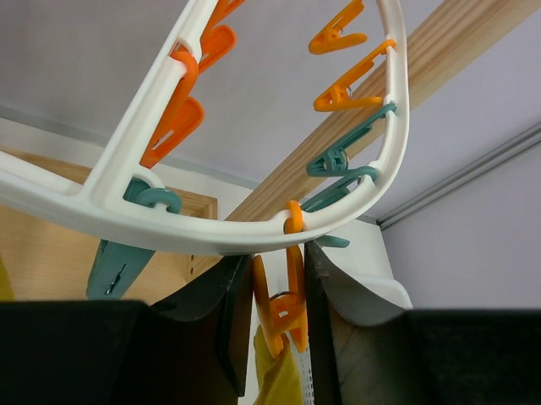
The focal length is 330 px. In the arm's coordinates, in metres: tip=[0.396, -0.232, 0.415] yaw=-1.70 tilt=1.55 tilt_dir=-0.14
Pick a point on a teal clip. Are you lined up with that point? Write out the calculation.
Teal clip: pixel (331, 164)
Going straight down, the gripper lands at: (276, 245)
Gap right in the image ≈ 0.031 m
Gap up in the image ≈ 0.059 m
Image right, in the arm's axes = (cos(yaw), sin(yaw)) = (cos(-1.70), sin(-1.70)) = (-0.129, -0.992)
Image up, in the arm's axes = (-sin(yaw), cos(yaw)) = (0.992, -0.129)
Move = gap right · image right + gap up · image up = 0.031 · (-0.129, -0.992) + 0.059 · (0.992, -0.129) = (0.055, -0.038) m
Goal = tip + move = (0.396, -0.232) + (0.055, -0.038) = (0.451, -0.270) m
Length of the move = √(0.055² + (-0.038)²) = 0.067 m
Lined up (within 0.02 m)? 0.067 ≥ 0.02, so no
